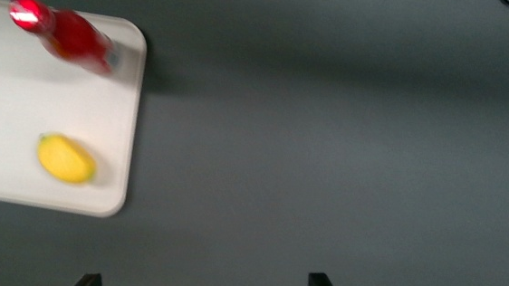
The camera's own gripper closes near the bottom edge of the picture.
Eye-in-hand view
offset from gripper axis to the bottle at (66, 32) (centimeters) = 14 to the left / 15 up
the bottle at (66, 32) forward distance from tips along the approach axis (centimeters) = 20
